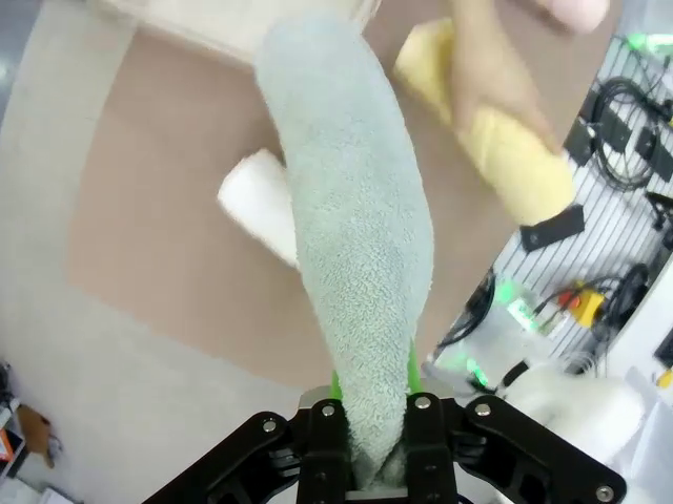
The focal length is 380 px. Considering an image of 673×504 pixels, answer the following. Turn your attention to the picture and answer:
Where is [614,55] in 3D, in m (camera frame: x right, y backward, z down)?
(0.568, -0.543, -0.409)

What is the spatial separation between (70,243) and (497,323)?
0.757m

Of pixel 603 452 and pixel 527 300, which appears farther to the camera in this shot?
pixel 527 300

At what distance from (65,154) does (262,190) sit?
1.368 m

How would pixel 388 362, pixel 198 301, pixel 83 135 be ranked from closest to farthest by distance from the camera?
pixel 388 362, pixel 198 301, pixel 83 135

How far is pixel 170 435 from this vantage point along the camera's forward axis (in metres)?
1.810

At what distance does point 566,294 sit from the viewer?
0.685 m

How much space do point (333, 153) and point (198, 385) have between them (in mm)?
1786

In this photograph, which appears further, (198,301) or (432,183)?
(198,301)

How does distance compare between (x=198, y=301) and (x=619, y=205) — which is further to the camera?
(x=619, y=205)

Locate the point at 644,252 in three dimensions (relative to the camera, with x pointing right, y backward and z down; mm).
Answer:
(749, -708, -9)

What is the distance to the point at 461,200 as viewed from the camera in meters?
0.495

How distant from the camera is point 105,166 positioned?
0.454 meters

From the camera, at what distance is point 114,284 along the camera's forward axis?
51.8 centimetres

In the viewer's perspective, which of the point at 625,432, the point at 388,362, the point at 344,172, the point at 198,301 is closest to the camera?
the point at 388,362

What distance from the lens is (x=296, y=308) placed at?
54.4cm

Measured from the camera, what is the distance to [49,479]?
6.814ft

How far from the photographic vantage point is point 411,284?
0.442 feet

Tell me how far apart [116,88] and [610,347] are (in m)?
1.086

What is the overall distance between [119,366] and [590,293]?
1926 mm

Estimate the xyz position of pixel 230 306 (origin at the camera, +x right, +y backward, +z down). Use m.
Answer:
(-0.152, -0.539, 0.073)

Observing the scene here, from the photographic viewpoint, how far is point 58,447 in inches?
74.72

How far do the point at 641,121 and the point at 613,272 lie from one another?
353 millimetres
